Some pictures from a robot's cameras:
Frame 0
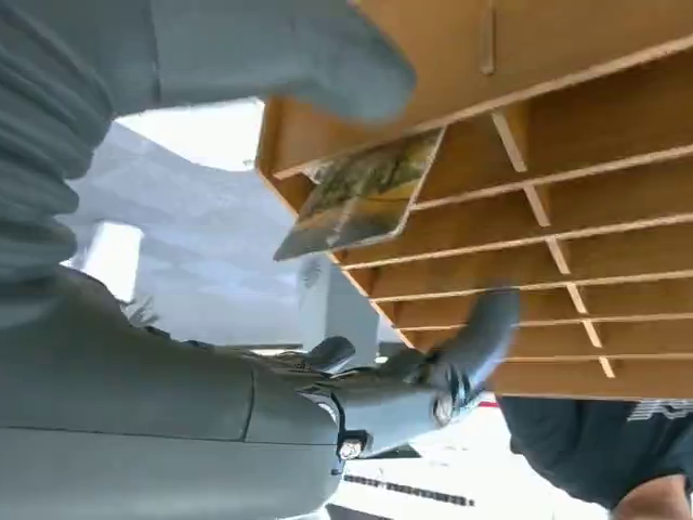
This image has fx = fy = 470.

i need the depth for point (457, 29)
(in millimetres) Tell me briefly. Looks like 146 mm.
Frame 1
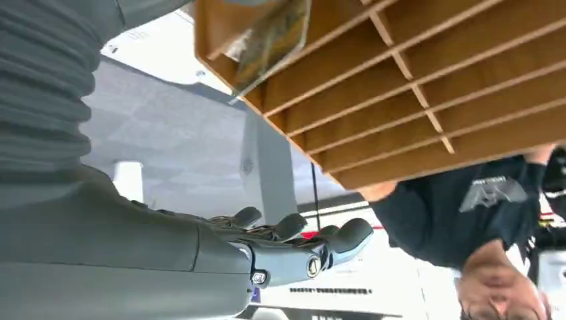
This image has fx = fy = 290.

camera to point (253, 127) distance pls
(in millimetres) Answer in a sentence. It's 1492 mm away.
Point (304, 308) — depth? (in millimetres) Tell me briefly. Somewhere near 5321 mm.
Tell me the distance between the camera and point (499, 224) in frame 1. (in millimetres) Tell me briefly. Roughly 735 mm.
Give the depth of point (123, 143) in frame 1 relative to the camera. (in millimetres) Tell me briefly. 2393 mm from the camera.
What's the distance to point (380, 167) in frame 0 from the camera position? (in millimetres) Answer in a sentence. Point (380, 167) in frame 0 sits about 155 mm away.
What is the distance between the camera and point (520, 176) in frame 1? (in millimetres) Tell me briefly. Maybe 781 mm.
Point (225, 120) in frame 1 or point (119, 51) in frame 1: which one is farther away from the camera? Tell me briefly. Point (225, 120) in frame 1, I'd say.
